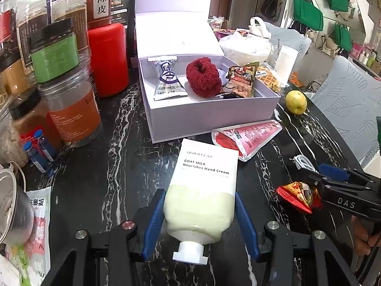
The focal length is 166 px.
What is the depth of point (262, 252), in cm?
6.2
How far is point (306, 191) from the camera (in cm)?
16.0
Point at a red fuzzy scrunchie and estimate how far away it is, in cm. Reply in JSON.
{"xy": [203, 78], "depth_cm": 28.8}
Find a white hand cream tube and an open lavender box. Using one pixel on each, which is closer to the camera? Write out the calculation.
White hand cream tube: at (203, 191), depth ≈ 11.4 cm
Open lavender box: at (208, 113), depth ≈ 23.1 cm
Comparison: 11.4 < 23.1
Closer: white hand cream tube
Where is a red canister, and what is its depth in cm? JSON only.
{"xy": [108, 59], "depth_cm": 25.0}
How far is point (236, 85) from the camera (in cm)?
29.1
